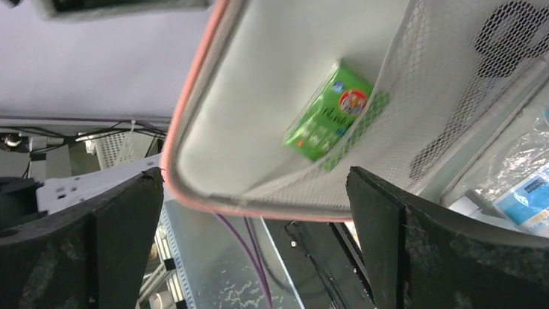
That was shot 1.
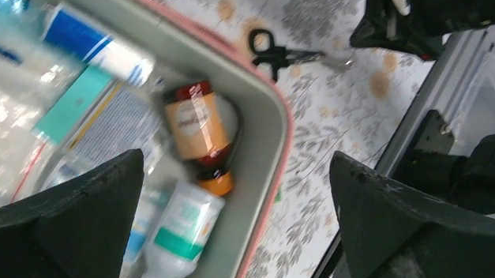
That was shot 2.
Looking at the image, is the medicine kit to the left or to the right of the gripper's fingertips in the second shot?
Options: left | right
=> left
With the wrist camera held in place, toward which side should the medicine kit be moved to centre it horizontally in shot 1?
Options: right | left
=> left
